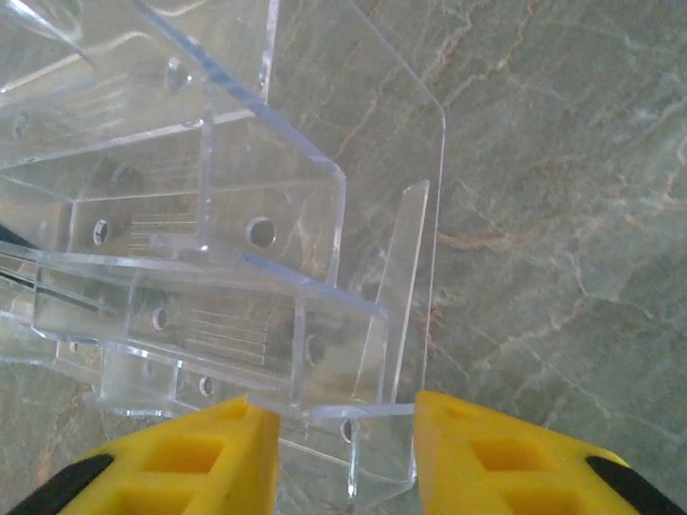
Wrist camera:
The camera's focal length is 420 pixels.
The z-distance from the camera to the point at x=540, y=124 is 10.3 centimetres.
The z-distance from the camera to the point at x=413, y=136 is 12.1 centimetres.
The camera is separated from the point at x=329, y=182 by 13.1 centimetres.
